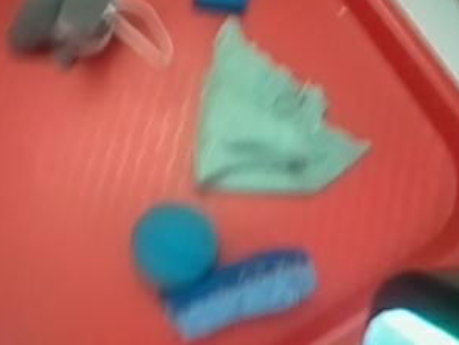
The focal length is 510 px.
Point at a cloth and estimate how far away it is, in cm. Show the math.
Location: (265, 118)
Edge pixels: (201, 89), (324, 187)
Apparent span = sqrt((324 - 201)^2 + (187 - 89)^2) = 157 px
True span ≈ 8.2 cm
Distance = focal length * true span / apparent span = 510 * 8.2 / 157 = 26.6 cm
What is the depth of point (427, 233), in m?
0.265
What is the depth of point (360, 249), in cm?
26.4
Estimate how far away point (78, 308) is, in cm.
26.3
